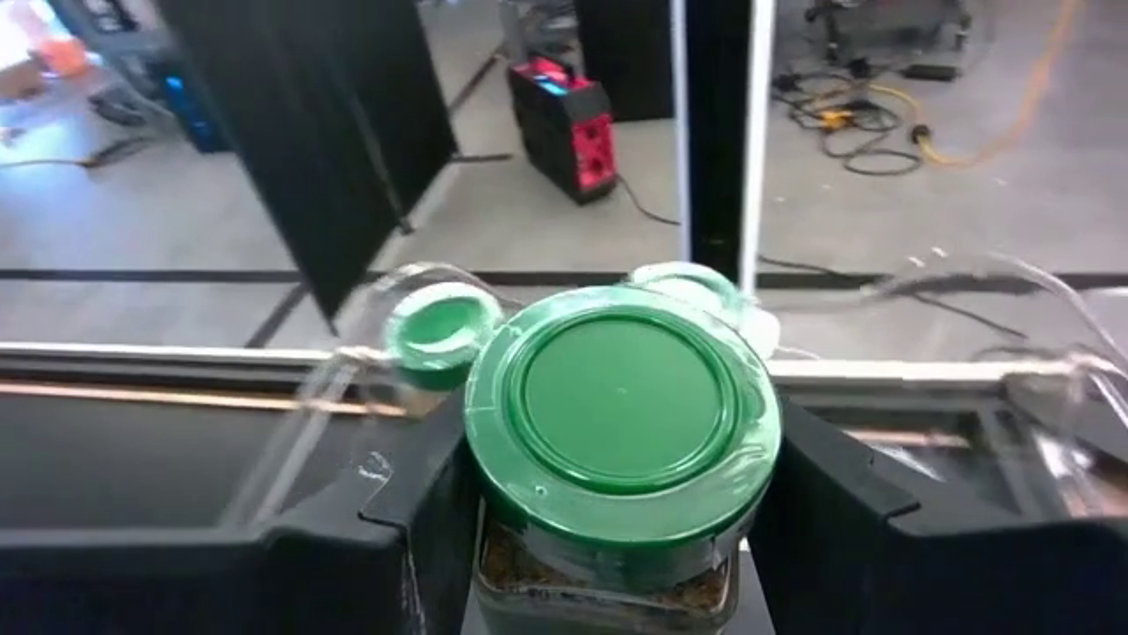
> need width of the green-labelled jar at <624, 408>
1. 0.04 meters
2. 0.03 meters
1
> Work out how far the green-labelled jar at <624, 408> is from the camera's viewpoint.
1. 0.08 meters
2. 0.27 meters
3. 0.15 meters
1
